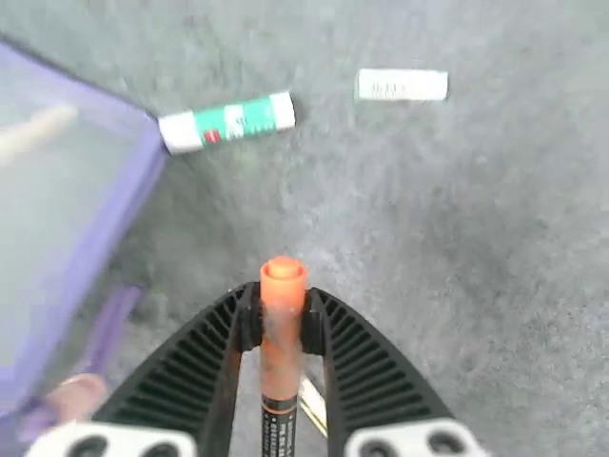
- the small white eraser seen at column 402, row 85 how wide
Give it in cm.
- 2.3 cm
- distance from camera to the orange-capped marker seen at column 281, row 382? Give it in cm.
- 13.5 cm
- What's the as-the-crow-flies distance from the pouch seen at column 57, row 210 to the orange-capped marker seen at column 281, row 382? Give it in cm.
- 21.3 cm
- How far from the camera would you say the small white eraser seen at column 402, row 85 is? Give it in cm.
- 30.9 cm
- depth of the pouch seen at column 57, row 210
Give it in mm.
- 273 mm
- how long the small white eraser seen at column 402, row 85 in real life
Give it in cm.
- 6.9 cm
